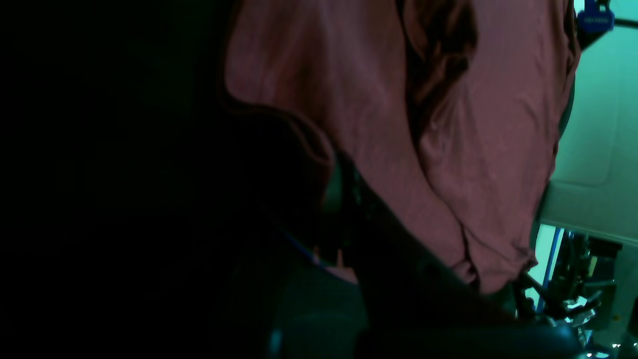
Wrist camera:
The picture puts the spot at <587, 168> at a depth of 66.5 cm.
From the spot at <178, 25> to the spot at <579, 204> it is 88.9 cm.
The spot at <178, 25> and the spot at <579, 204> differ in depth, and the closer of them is the spot at <178, 25>.
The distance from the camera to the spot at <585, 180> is 66.1 cm.
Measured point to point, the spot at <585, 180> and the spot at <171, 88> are 90.5 cm apart.
